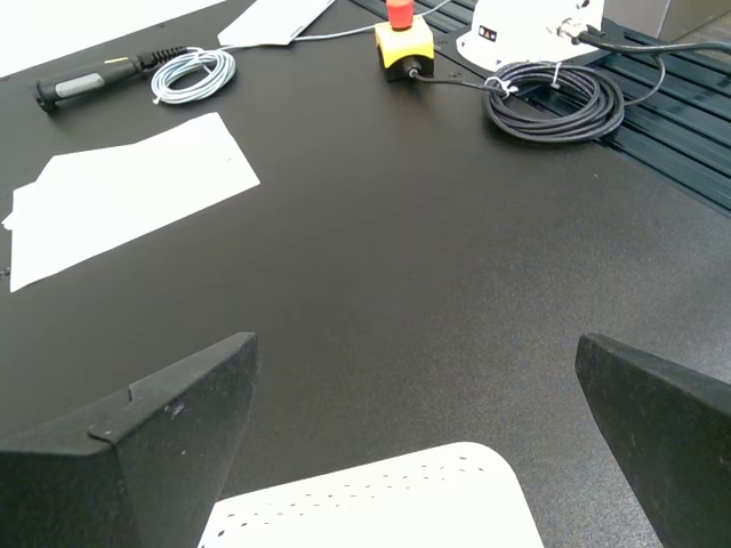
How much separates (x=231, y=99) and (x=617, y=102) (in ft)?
1.846

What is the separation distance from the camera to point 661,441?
0.078 metres

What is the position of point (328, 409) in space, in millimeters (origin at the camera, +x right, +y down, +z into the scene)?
(-39, 108, 357)

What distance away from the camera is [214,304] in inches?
17.46

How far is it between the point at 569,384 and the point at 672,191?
0.857 ft

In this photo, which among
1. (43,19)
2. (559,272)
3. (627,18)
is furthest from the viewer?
(627,18)

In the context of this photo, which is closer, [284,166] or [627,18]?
[284,166]

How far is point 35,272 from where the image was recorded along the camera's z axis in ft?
1.663

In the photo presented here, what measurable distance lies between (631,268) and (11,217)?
29.11 inches

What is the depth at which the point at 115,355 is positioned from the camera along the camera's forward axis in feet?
1.374

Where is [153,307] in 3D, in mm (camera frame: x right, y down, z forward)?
(-227, 33, 451)

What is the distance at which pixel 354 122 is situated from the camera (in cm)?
62.3

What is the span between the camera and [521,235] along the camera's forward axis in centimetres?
44.7

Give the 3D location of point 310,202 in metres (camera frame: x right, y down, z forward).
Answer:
(-0.078, -0.085, 0.525)

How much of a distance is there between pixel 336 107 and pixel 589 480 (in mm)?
563

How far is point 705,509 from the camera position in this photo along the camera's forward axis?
0.229 feet

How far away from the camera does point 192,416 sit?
7.5 centimetres

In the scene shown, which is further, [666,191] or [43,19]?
[43,19]

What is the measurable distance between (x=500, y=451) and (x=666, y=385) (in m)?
0.268

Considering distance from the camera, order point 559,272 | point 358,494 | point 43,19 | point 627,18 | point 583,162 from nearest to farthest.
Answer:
1. point 358,494
2. point 559,272
3. point 583,162
4. point 43,19
5. point 627,18

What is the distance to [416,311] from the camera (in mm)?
406

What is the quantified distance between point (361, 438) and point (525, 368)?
142 millimetres
